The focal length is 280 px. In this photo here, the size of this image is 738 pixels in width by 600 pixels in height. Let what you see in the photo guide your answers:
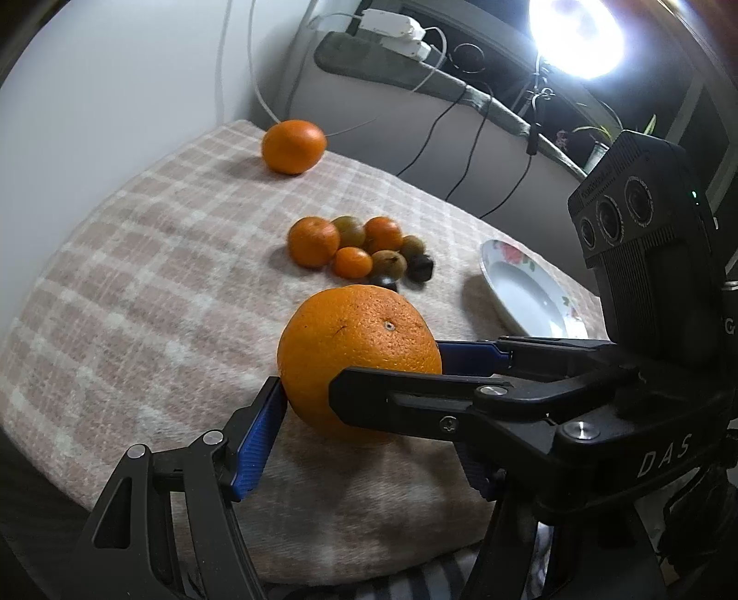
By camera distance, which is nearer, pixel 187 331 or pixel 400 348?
pixel 400 348

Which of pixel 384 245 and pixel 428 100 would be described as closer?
pixel 384 245

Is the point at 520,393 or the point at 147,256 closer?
the point at 520,393

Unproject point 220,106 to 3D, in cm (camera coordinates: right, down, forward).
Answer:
(-20.3, -28.3, 29.1)

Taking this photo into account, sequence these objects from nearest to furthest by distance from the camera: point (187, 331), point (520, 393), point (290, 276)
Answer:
point (520, 393)
point (187, 331)
point (290, 276)

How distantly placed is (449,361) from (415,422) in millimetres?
81

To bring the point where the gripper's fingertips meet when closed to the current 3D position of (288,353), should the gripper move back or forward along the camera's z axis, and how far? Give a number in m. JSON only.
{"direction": "back", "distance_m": 0.028}

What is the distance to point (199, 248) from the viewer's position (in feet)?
0.581

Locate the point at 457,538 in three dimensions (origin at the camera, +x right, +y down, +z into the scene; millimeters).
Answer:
(53, 132, 115)

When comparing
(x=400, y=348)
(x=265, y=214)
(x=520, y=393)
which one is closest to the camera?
(x=520, y=393)

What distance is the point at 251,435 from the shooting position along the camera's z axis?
76 mm

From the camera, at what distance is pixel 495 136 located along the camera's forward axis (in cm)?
42.9

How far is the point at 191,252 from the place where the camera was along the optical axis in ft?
0.566

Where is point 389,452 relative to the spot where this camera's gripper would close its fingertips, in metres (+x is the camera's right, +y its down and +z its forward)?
(0.015, 0.045, 0.009)

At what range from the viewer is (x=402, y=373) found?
0.262 ft

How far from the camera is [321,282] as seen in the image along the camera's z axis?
20.2 cm

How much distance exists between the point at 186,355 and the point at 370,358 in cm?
10.4

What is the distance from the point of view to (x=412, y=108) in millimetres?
424

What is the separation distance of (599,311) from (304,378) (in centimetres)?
62.7

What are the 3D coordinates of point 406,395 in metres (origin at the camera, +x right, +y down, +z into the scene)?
(0.012, 0.025, 0.075)

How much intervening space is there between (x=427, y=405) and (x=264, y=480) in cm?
9.3

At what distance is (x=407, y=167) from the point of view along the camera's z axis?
508 millimetres

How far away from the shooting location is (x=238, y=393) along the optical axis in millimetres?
130

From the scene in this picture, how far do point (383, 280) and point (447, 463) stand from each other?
0.130 meters

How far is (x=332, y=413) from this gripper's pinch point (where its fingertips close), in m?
0.038

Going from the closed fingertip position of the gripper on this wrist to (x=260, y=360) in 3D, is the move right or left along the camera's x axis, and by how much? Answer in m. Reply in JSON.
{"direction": "left", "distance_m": 0.056}
